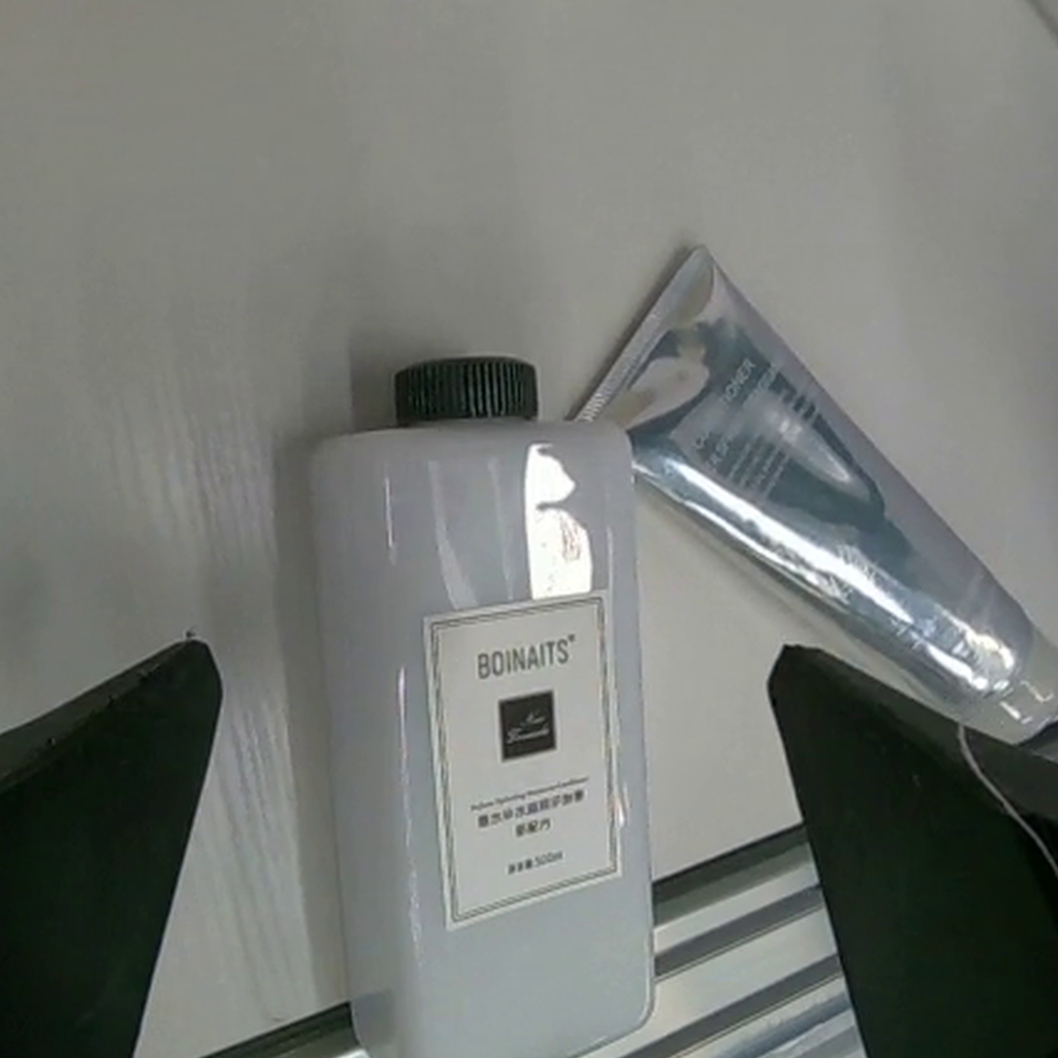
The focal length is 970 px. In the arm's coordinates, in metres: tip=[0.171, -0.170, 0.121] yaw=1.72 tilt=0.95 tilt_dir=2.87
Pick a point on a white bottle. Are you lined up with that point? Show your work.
White bottle: pixel (484, 739)
Spot straight below the gripper: (287, 610)
Gap right in the picture ≈ 0.033 m
Gap up in the picture ≈ -0.027 m
Picture right, in the arm's axes = (cos(yaw), sin(yaw)) = (cos(1.72), sin(1.72)) = (-0.149, 0.989)
Picture up, in the arm's axes = (-sin(yaw), cos(yaw)) = (-0.989, -0.149)
Move = gap right × picture right + gap up × picture up = 0.033 × (-0.149, 0.989) + (-0.027) × (-0.989, -0.149) = (0.022, 0.037) m
Goal = tip + move = (0.171, -0.170) + (0.022, 0.037) = (0.193, -0.133) m
Distance to move = √(0.022² + 0.037²) = 0.043 m
Lined up (within 0.02 m)? 0.043 ≥ 0.02, so no
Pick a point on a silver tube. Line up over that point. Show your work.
Silver tube: pixel (818, 516)
Spot straight below the gripper: (287, 610)
Gap right in the picture ≈ 0.164 m
Gap up in the picture ≈ 0.026 m
Picture right, in the arm's axes = (cos(yaw), sin(yaw)) = (cos(1.72), sin(1.72)) = (-0.149, 0.989)
Picture up, in the arm's axes = (-sin(yaw), cos(yaw)) = (-0.989, -0.149)
Move = gap right × picture right + gap up × picture up = 0.164 × (-0.149, 0.989) + 0.026 × (-0.989, -0.149) = (-0.050, 0.158) m
Goal = tip + move = (0.171, -0.170) + (-0.050, 0.158) = (0.121, -0.012) m
Distance to move = √((-0.050)² + 0.158²) = 0.166 m
Lined up before moving (within 0.02 m)? 0.166 ≥ 0.02, so no
